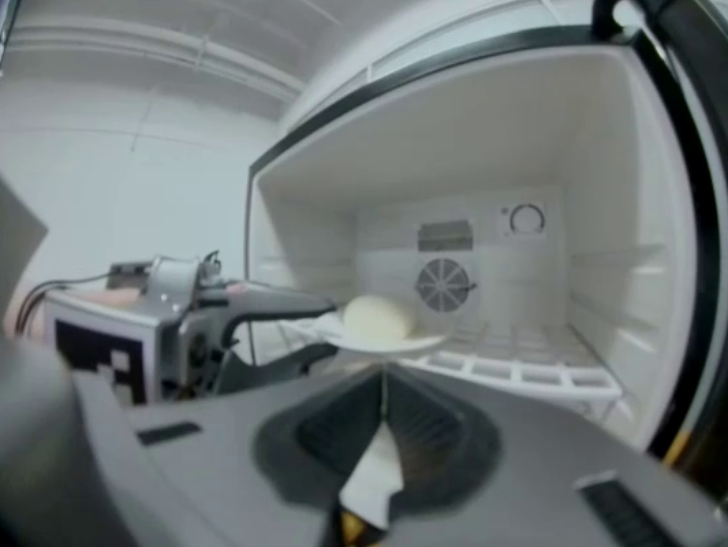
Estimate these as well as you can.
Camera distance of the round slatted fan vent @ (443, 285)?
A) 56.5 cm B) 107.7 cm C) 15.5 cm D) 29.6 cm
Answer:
D
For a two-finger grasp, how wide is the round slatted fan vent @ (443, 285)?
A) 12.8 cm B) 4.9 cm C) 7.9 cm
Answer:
C
